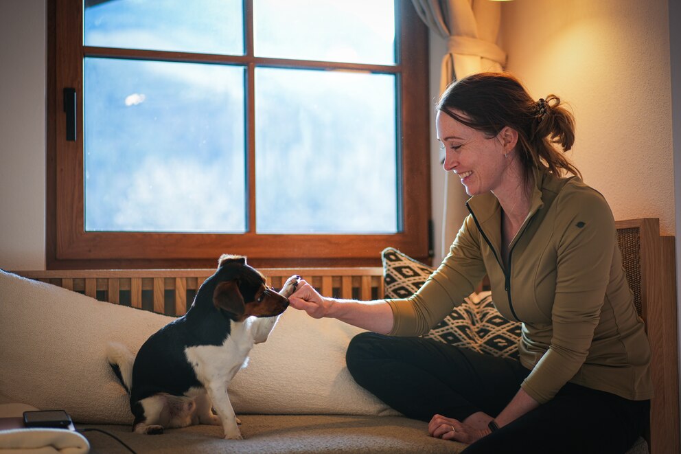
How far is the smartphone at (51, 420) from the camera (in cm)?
125.8
